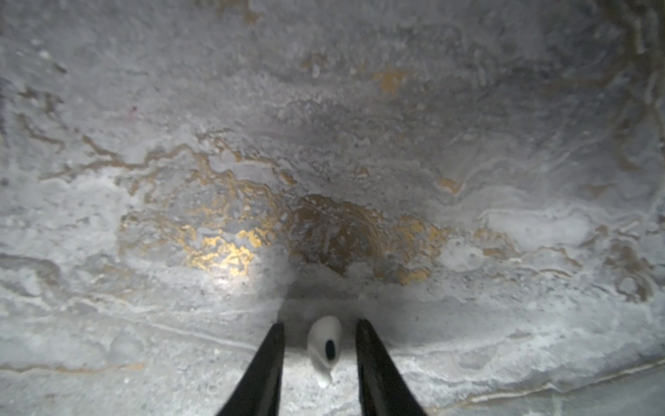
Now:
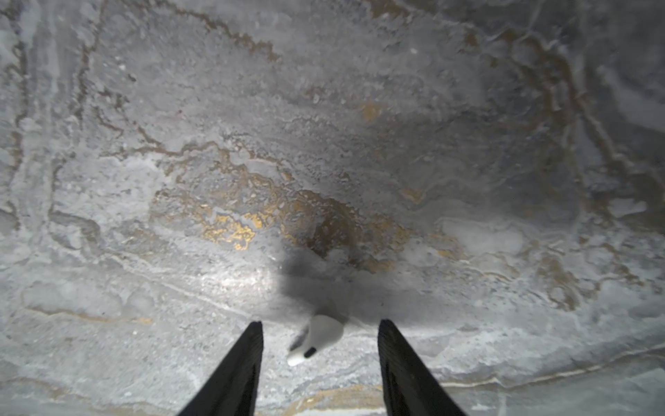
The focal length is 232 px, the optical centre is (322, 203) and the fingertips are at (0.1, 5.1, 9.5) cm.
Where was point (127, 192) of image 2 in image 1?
[84, 221]
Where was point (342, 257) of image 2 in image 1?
[365, 270]
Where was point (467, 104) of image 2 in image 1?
[520, 57]
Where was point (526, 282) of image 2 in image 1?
[590, 275]
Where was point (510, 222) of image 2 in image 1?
[573, 207]
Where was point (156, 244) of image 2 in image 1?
[133, 279]
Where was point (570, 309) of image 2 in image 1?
[642, 300]
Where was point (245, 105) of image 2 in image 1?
[221, 90]
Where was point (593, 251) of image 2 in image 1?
out of view
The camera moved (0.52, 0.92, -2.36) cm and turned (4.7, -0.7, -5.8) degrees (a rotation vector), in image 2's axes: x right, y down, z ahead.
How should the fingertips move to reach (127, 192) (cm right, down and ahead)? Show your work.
Same point in image 1: (84, 221)
Lens distortion: small
Without the rotation = (84, 221) rotated by (-4.7, 0.7, 5.8) degrees = (87, 216)
Shift in x = 87 - 127 = -40 px
Pixels from centre = 87 - 322 = -235 px
Depth = (focal length × move right - pixels from centre × move ahead) / shift = (232 × 0.52 - (-235) × (-2.36)) / (-40) = (120.64 - 554.6) / (-40) = -433.96 / (-40) = 10.8 cm
Right of the camera = (x - centre x) × depth / focal length = (127 - 322) × 10.8 / 232 = -9.1 cm
Down from the camera = (y - centre y) × depth / focal length = (192 - 203) × 10.8 / 232 = -0.5 cm
Offset = (right, down, depth) - fingertips = (-9.1, -0.5, 10.8) - (0.1, 5.1, 9.5) = (-9.2, -5.6, 1.3) cm
Between the fingers? no
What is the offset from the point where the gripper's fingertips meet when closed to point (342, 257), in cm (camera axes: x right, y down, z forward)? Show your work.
Same point in image 1: (365, 270)
Lens distortion: small
Without the rotation = (365, 270) rotated by (-4.7, 0.7, 5.8) degrees = (361, 296)
Shift in y = 296 - 257 = 39 px
Pixels from centre = 296 - 203 = 93 px
Depth = (focal length × move down - pixels from centre × move ahead) / shift = (232 × 0.92 - 93 × (-2.36)) / 39 = (213.44 - (-219.48)) / 39 = 432.92 / 39 = 11.1 cm
Right of the camera ≈ 0.9 cm
Down from the camera ≈ 2.4 cm
Offset = (right, down, depth) - fingertips = (0.9, 2.4, 11.1) - (0.1, 5.1, 9.5) = (0.8, -2.7, 1.6) cm
Between the fingers? no
